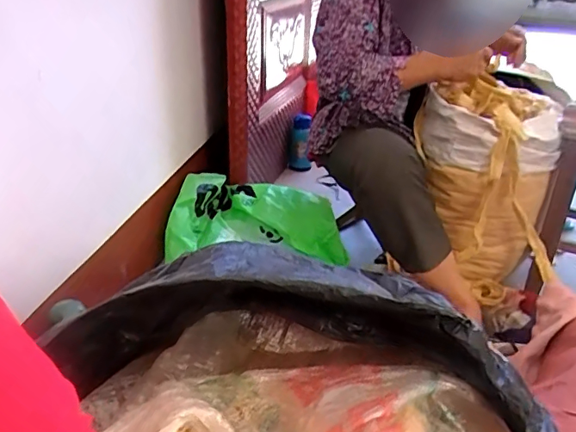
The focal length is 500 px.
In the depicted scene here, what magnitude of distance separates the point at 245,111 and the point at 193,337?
94.1 centimetres

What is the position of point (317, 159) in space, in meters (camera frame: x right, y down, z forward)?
(0.071, -0.136, 1.204)

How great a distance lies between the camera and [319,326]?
1.572 ft

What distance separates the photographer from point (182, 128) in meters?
1.417

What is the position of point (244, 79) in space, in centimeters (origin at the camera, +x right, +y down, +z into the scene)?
(-11.6, -36.7, 134.0)

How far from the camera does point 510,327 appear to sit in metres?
1.061

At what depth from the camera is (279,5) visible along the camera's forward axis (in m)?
1.876

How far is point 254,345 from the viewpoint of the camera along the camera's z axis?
1.838ft

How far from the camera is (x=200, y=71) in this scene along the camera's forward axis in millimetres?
1407

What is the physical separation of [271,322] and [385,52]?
670 millimetres

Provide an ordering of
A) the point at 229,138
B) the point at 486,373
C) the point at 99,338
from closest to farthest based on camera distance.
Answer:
1. the point at 486,373
2. the point at 99,338
3. the point at 229,138

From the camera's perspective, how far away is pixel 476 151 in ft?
3.347

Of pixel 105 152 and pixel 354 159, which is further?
pixel 105 152

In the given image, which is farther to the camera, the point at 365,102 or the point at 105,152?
the point at 105,152

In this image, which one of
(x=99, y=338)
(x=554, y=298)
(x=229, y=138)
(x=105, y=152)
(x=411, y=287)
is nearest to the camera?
(x=99, y=338)

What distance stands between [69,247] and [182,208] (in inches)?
10.61

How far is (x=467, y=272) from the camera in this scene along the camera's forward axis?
1180mm

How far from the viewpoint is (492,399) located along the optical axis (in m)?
0.409

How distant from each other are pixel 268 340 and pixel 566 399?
16.95 inches

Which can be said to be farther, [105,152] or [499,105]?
[105,152]

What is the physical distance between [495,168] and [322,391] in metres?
0.757

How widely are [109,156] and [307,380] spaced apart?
38.09 inches

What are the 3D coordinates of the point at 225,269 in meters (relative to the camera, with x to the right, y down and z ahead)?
(-0.055, 0.047, 0.435)
